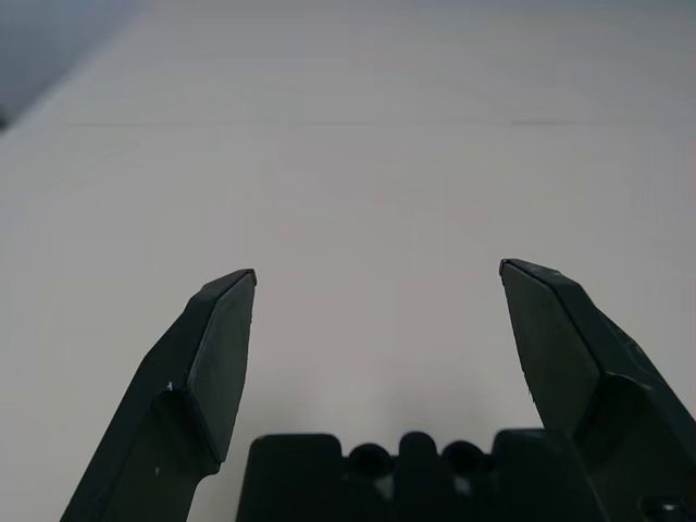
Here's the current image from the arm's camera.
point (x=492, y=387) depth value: 8 inches.
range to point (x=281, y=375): 8 inches.
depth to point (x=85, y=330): 9 inches.
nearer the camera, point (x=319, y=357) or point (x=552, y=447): Point (x=552, y=447).
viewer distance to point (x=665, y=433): 3 inches.
